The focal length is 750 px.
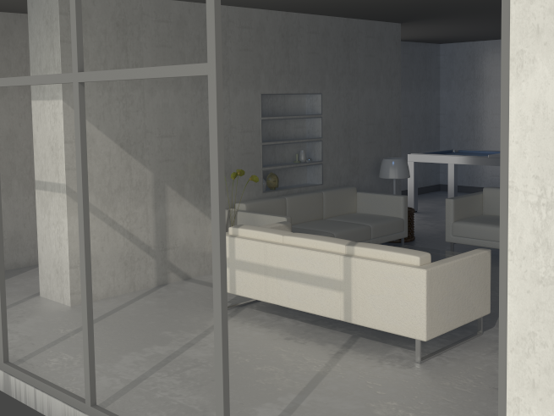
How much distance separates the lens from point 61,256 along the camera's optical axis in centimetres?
602

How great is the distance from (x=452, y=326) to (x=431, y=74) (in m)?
8.44

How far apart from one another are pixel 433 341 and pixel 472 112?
8.07 m

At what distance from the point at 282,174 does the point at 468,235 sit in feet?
6.56

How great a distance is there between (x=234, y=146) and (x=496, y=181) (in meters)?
6.48

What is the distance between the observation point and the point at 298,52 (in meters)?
7.69

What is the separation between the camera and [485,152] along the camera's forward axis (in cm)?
1083

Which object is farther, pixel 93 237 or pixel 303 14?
pixel 303 14

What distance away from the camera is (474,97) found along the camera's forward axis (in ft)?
40.5

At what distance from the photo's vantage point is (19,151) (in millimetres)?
7295

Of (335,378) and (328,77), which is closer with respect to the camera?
(335,378)

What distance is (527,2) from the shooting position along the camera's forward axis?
207 cm

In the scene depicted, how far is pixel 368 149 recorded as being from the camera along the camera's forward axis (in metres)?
8.71

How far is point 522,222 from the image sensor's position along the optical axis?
7.09 feet

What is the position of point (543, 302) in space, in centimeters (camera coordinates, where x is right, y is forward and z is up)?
(75, 215, -26)

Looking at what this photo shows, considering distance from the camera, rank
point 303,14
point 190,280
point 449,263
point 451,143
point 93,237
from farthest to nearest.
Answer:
point 451,143
point 303,14
point 190,280
point 93,237
point 449,263

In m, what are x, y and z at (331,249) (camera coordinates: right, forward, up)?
(0.37, 5.08, -0.28)

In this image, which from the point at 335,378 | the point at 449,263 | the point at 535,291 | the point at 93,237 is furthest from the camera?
the point at 93,237

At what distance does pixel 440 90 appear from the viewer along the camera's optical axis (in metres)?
12.8

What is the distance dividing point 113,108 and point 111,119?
0.10m

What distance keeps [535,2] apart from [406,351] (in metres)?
3.19

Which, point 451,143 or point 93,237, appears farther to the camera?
point 451,143

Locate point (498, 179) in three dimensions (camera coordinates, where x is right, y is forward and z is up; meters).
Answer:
(3.59, 12.26, 0.47)
